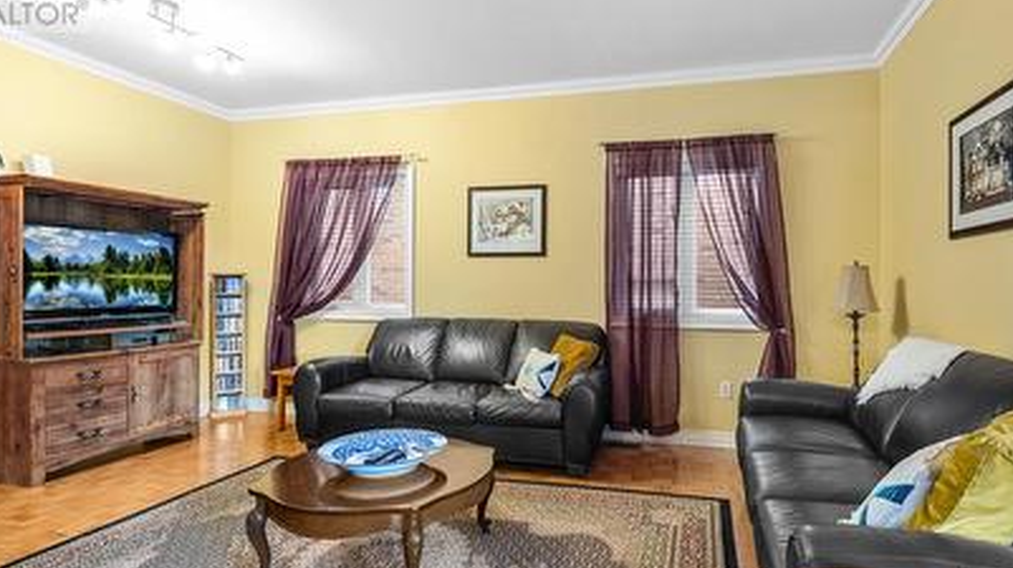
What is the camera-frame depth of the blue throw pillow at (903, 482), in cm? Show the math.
Edge pixels: (845, 523), (960, 437)
Real size parallel to the image plane ≈ 38.7 cm
Size in the image = √((960 - 845)² + (523 - 437)²) = 144 px
Focal length ≈ 570 px
Distance from the camera = focal length · real size / size in the image = 570 · 38.7 / 144 = 153.2 cm
